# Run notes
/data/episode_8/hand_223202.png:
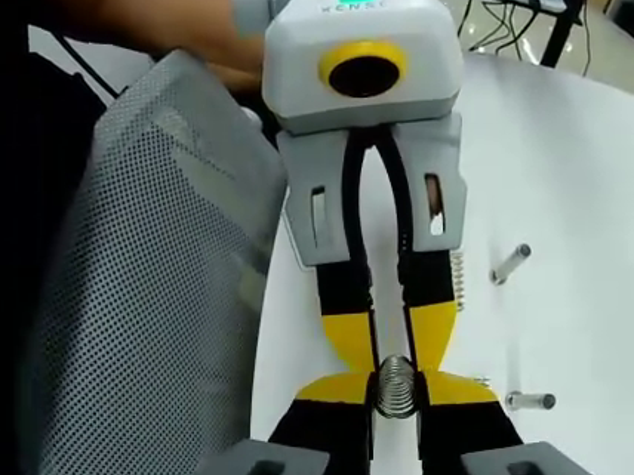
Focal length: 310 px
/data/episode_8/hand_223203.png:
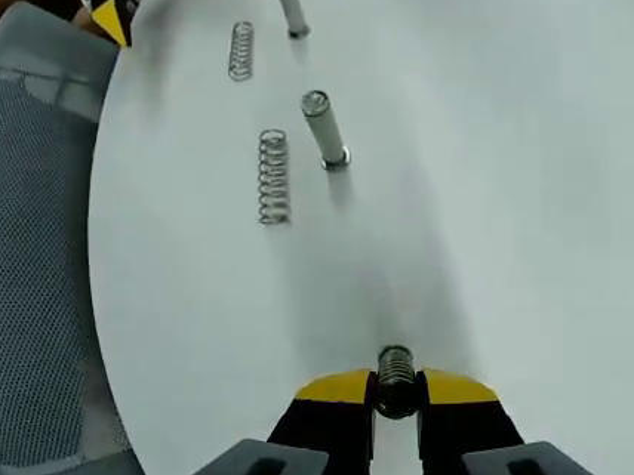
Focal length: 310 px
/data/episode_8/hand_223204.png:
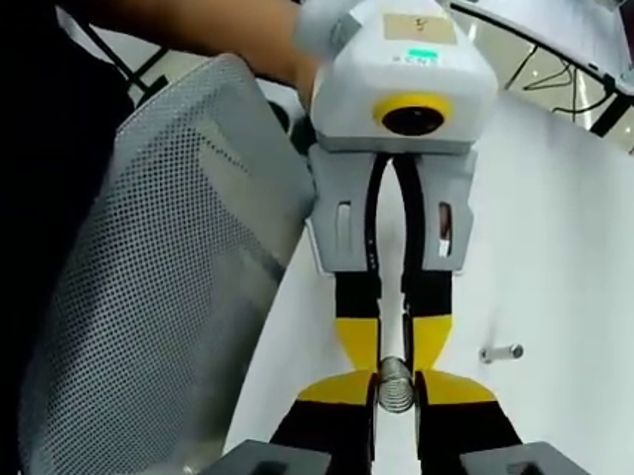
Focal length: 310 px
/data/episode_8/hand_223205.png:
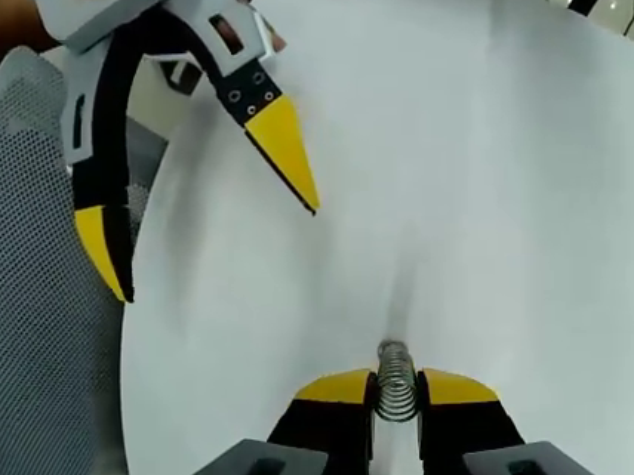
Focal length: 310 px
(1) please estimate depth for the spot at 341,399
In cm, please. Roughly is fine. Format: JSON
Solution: {"value_cm": 8}
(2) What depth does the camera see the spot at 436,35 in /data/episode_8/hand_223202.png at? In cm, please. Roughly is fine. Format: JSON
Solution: {"value_cm": 7}
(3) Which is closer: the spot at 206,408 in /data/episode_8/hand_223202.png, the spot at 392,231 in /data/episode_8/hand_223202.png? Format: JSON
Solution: {"value": "spot at 206,408 in /data/episode_8/hand_223202.png"}
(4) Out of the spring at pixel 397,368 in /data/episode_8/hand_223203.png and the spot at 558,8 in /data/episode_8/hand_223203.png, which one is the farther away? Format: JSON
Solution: {"value": "spot at 558,8 in /data/episode_8/hand_223203.png"}
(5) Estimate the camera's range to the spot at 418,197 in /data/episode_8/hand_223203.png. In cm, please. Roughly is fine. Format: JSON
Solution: {"value_cm": 16}
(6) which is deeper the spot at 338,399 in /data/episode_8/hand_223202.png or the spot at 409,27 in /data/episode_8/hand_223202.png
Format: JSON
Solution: {"value": "spot at 338,399 in /data/episode_8/hand_223202.png"}
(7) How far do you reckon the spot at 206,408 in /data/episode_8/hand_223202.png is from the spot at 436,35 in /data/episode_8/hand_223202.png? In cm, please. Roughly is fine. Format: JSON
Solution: {"value_cm": 28}
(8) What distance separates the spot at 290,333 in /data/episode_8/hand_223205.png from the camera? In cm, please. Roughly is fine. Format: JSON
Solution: {"value_cm": 18}
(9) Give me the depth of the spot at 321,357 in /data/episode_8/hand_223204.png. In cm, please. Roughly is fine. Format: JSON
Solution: {"value_cm": 26}
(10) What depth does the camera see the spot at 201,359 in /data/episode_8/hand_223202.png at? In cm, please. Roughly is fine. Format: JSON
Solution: {"value_cm": 23}
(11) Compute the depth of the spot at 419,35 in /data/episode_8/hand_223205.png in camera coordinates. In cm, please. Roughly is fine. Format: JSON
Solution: {"value_cm": 22}
